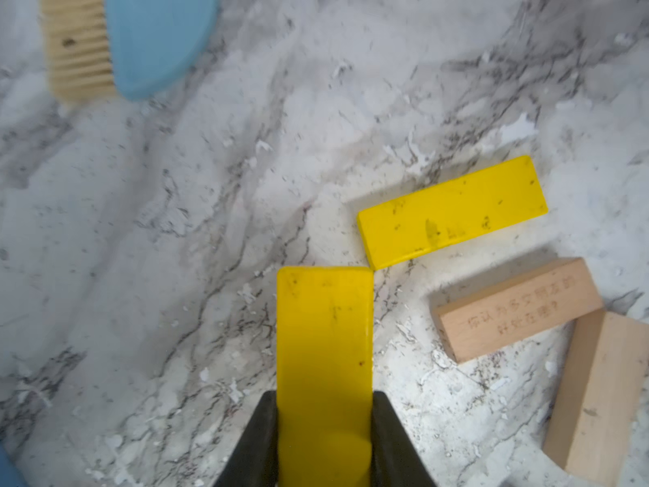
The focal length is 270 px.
- In this picture, how far from the camera is the held yellow bar at column 323, row 337? Roughly is fine.
- 8 centimeters
- Camera-to-spot at pixel column 78, row 69 range? Roughly is fine.
- 15 centimeters
- What's the range from the camera to the flat yellow bar at column 451, row 212? Roughly is fine.
- 14 centimeters
- Compute the norm of the vector from the held yellow bar at column 323, row 337 to the flat yellow bar at column 451, row 212. Roughly is fine.
- 10 centimeters
